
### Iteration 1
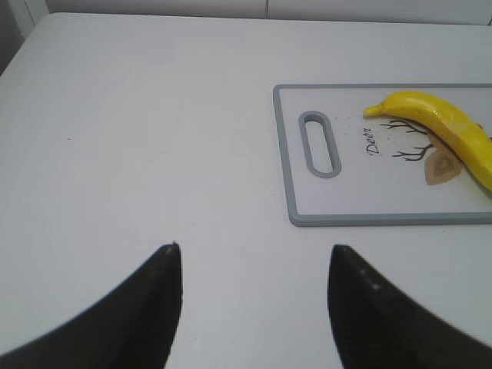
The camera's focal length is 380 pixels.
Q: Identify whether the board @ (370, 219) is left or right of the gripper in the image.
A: right

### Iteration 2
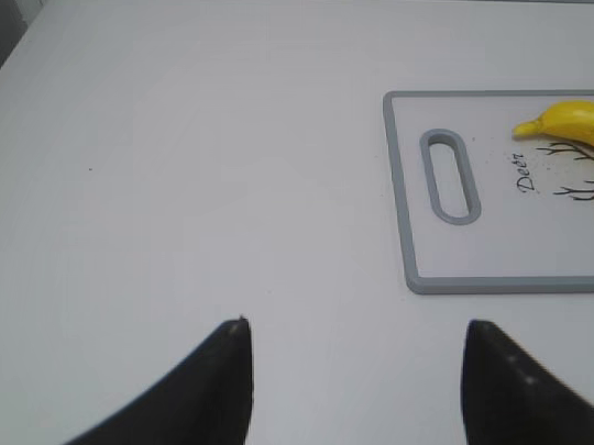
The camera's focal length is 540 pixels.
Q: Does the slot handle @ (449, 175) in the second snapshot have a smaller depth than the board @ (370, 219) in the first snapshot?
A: no
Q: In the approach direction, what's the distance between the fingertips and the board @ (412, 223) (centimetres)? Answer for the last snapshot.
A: 30

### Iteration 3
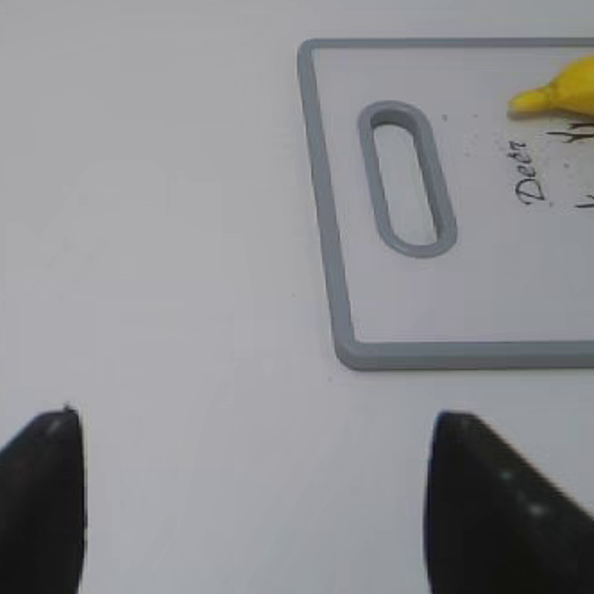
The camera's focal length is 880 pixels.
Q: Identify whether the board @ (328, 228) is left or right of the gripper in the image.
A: right
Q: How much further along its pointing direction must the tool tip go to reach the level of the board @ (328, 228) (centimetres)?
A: 32
